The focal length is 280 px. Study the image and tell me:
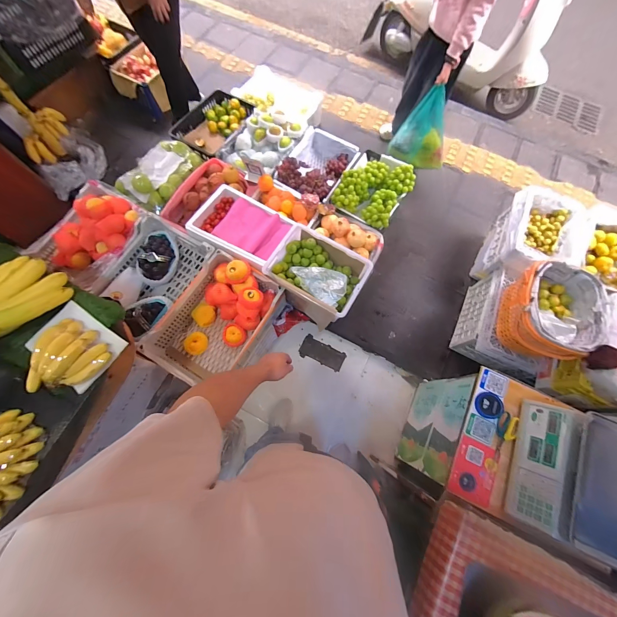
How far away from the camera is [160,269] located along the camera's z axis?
1263 millimetres

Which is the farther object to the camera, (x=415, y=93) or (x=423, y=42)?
(x=415, y=93)

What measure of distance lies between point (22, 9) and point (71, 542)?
8.516 feet

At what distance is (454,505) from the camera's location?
2.305 feet

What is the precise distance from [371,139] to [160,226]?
5.449 ft

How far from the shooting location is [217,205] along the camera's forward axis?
1.353m

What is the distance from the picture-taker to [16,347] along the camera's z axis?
69.9 centimetres

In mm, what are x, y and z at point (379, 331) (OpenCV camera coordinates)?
(408, 130, 1584)

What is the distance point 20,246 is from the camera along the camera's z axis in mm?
1909

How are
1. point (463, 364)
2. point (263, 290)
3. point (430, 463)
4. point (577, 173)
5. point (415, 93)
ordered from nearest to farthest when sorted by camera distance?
point (430, 463), point (263, 290), point (463, 364), point (415, 93), point (577, 173)

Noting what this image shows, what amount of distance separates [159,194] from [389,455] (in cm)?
186.2

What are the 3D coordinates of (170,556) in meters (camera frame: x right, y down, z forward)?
(-0.084, 0.150, 0.167)

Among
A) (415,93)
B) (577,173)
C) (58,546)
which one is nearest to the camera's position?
(58,546)

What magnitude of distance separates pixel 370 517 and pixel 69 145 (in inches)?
105.16

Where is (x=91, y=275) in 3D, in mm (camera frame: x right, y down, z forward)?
(-1002, -153, 1275)

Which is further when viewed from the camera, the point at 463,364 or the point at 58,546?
the point at 463,364

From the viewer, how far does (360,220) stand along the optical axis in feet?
4.663

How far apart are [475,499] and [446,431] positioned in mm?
265

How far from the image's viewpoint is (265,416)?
149.1 centimetres

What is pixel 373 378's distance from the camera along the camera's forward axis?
5.130 feet

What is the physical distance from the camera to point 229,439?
4.240 feet

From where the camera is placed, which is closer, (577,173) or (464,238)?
(464,238)

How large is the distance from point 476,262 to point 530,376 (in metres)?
0.710
